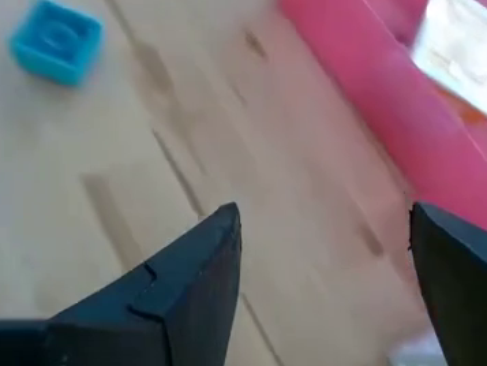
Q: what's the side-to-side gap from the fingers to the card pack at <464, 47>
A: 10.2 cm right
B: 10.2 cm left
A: A
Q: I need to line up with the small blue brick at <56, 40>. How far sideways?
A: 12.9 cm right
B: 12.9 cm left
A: B
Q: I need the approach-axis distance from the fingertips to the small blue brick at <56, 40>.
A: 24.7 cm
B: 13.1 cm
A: B
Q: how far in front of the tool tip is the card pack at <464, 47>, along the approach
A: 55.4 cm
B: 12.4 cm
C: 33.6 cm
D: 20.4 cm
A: D
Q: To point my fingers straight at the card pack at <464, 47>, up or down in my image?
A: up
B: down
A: A
